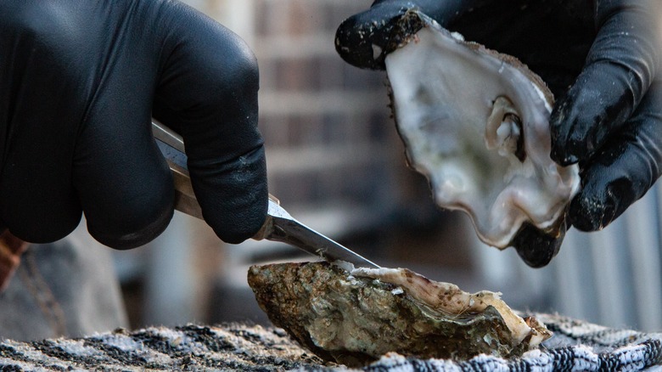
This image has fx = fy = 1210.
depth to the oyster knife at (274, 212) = 14.1 inches
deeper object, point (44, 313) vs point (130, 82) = point (44, 313)
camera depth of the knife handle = 14.4 inches
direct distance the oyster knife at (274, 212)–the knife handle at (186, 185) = 1.2 inches
